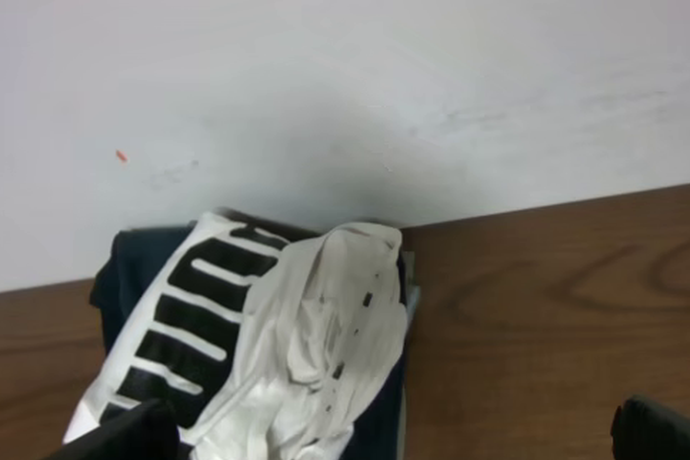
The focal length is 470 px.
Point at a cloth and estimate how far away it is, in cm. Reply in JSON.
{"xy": [325, 326], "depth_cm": 33.7}
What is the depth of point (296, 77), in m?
0.338
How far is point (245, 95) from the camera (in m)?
0.346
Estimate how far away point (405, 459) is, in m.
0.399
